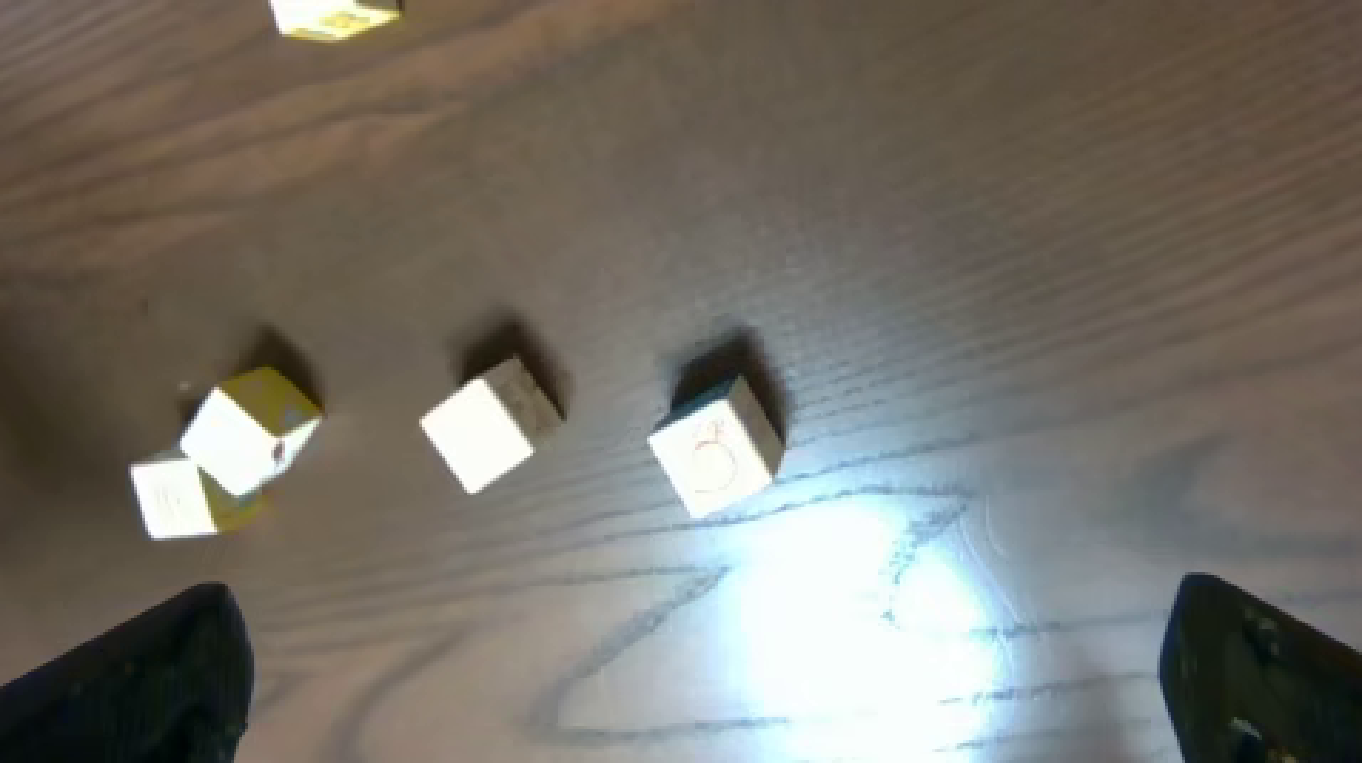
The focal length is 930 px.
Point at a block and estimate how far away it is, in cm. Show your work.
Location: (488, 425)
Edge pixels: (446, 459), (539, 389)
Span in the image = sqrt((539 - 446)^2 + (459 - 389)^2) = 116 px
Real span: about 3.9 cm
Distance from the camera = focal length * real span / span in the image = 930 * 3.9 / 116 = 31.3 cm
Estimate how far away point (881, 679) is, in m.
0.319
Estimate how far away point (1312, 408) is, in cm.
26.9
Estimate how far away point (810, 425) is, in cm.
30.7
